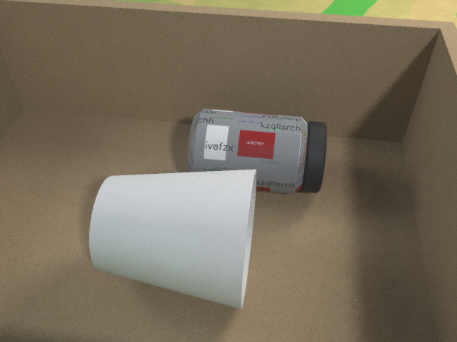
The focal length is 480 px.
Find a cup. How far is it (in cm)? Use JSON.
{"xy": [178, 231], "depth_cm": 28.3}
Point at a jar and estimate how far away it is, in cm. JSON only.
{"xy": [260, 148], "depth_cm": 36.8}
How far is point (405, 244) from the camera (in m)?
0.372
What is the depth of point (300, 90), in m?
0.431
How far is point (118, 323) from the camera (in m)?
0.325
